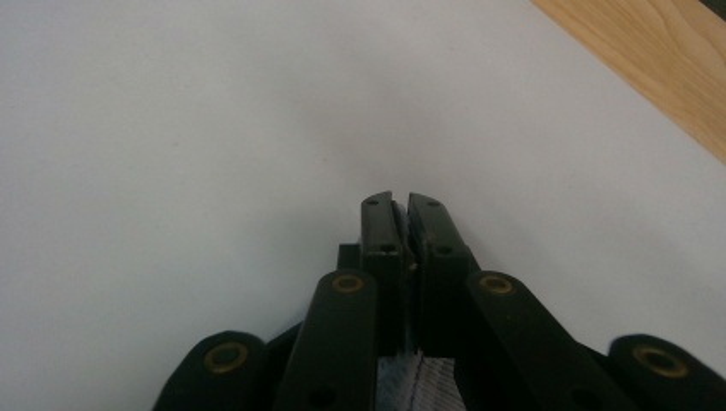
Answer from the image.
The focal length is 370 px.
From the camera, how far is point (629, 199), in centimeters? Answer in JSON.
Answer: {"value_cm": 14.2}
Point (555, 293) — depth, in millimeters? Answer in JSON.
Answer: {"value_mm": 129}
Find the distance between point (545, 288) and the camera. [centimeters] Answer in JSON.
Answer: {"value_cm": 12.9}
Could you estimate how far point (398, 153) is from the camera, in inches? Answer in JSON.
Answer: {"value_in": 5.4}
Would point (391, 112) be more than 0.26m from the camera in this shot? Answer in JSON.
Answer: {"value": false}
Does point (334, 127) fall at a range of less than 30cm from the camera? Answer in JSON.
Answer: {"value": true}
